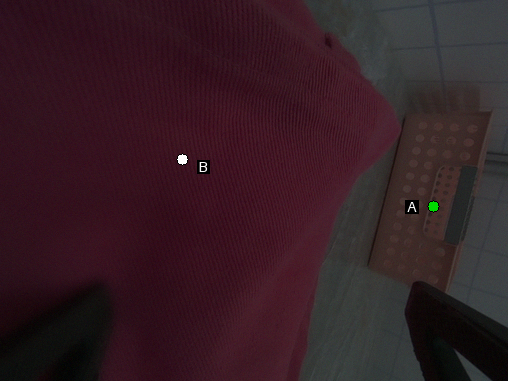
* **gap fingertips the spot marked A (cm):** 30
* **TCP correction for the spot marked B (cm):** 2 to the left, 4 up
